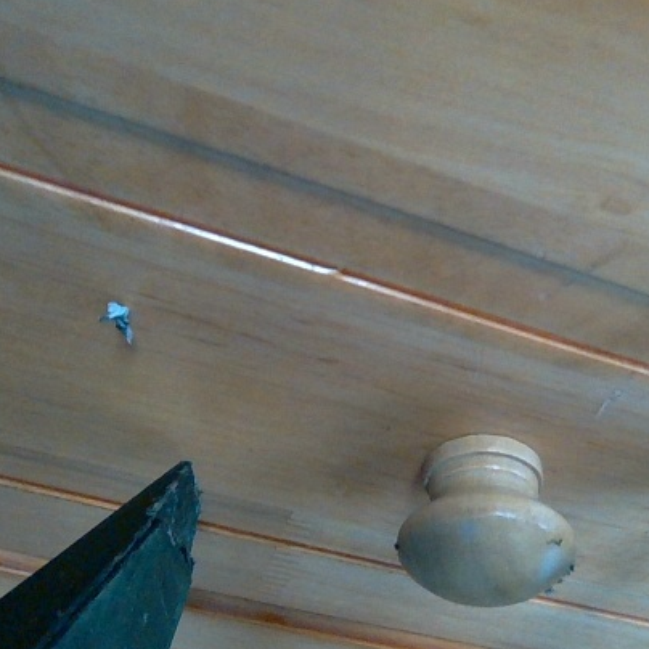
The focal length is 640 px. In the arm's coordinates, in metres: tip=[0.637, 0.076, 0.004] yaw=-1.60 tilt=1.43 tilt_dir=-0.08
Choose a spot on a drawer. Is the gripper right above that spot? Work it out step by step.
Drawer: pixel (367, 214)
Where the gripper would land: (448, 477)
Offset right in the picture ≈ -0.025 m
Offset up in the picture ≈ -0.002 m
Picture right, in the arm's axes = (cos(yaw), sin(yaw)) = (cos(-1.60), sin(-1.60)) = (-0.029, -1.000)
Picture up, in the arm's axes = (-sin(yaw), cos(yaw)) = (1.000, -0.029)
Move = offset right × picture right + offset up × picture up = -0.025 × (-0.029, -1.000) + (-0.002) × (1.000, -0.029) = (-0.001, 0.025) m
Target = tip + move = (0.637, 0.076) + (-0.001, 0.025) = (0.636, 0.101) m
Distance to move = √((-0.001)² + 0.025²) = 0.025 m
Lined up (within 0.02 m)? 0.025 ≥ 0.02, so no
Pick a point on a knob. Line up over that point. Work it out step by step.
Knob: pixel (485, 527)
Where the gripper would land: (448, 477)
Offset right in the picture ≈ 0.001 m
Offset up in the picture ≈ -0.014 m
Picture right, in the arm's axes = (cos(yaw), sin(yaw)) = (cos(-1.60), sin(-1.60)) = (-0.029, -1.000)
Picture up, in the arm's axes = (-sin(yaw), cos(yaw)) = (1.000, -0.029)
Move = offset right × picture right + offset up × picture up = 0.001 × (-0.029, -1.000) + (-0.014) × (1.000, -0.029) = (-0.014, -0.001) m
Target = tip + move = (0.637, 0.076) + (-0.014, -0.001) = (0.623, 0.075) m
Distance to move = √((-0.014)² + (-0.001)²) = 0.014 m
Lined up already (within 0.02 m)? 0.014 < 0.02, so yes
